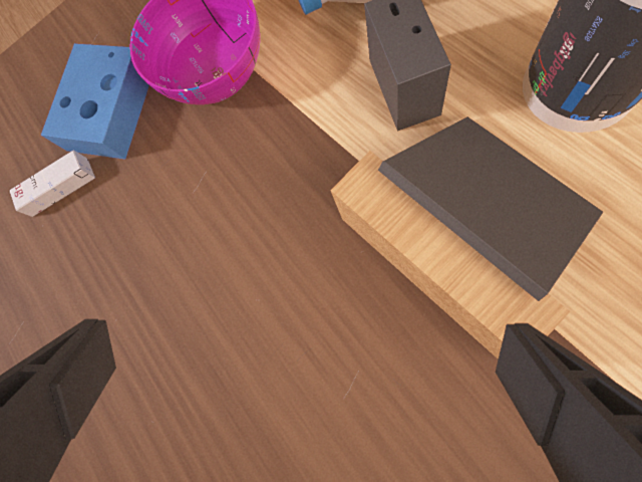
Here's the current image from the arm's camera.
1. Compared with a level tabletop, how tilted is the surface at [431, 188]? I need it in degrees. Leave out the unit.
39
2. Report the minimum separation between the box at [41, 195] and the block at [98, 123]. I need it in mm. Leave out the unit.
4
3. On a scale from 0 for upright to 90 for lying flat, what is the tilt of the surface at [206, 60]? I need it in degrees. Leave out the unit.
90
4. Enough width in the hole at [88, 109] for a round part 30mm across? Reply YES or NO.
NO.
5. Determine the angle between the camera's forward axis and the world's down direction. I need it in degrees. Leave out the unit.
17
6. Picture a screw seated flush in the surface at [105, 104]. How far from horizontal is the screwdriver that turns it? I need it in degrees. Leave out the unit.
90
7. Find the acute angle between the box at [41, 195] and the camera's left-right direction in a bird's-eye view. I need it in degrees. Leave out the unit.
29
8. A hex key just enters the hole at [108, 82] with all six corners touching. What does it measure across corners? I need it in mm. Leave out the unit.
15
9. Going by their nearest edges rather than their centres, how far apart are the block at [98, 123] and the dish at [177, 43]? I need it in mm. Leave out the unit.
8
